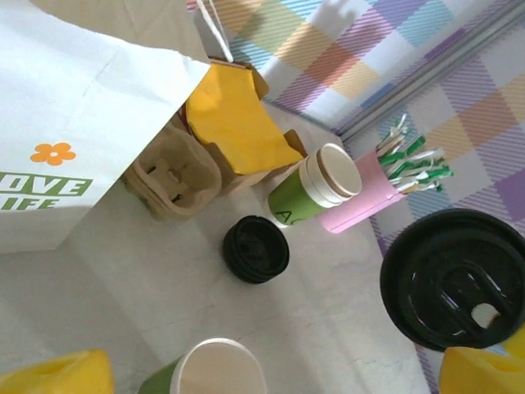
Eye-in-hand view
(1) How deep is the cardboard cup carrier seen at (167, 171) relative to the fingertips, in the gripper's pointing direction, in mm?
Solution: 395 mm.
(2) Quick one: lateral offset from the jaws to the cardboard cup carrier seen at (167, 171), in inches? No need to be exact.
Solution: 5 in left.
